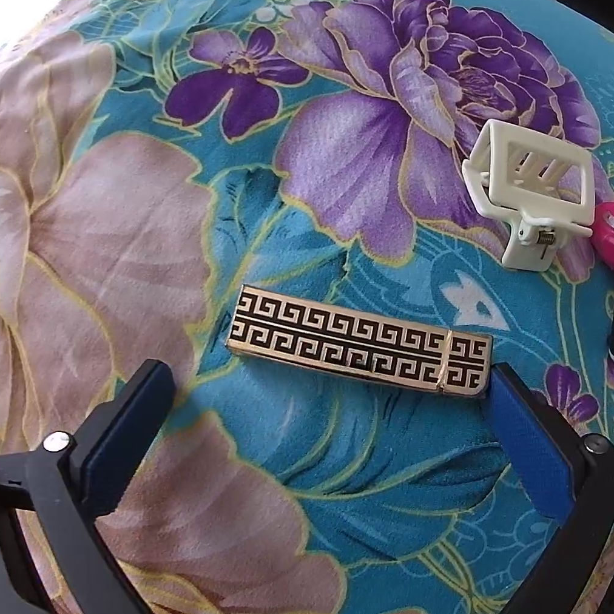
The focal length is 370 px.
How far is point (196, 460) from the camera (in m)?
0.098
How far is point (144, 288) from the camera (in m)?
0.119
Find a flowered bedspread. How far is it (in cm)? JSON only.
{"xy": [264, 101], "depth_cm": 15.5}
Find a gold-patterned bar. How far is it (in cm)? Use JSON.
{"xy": [284, 329], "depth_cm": 10.9}
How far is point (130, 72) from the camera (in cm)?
15.3
